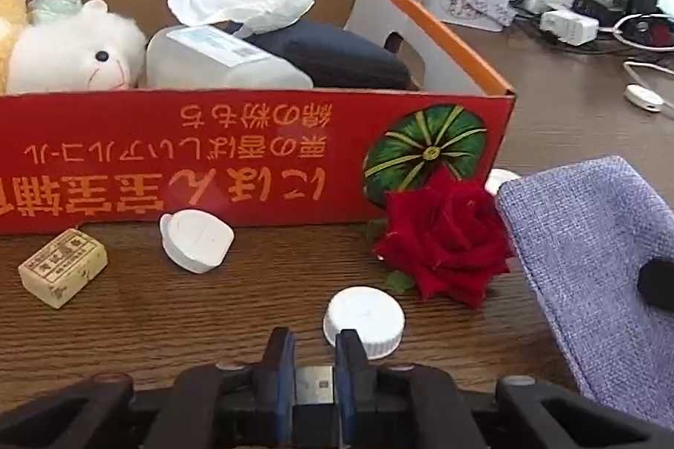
<question>In centimetres, what is the displacement from the camera's optical center to the white flat tag? Use the axes x right, y up, z backward.</question>
<answer>(-4.9, -1.4, -22.3)</answer>
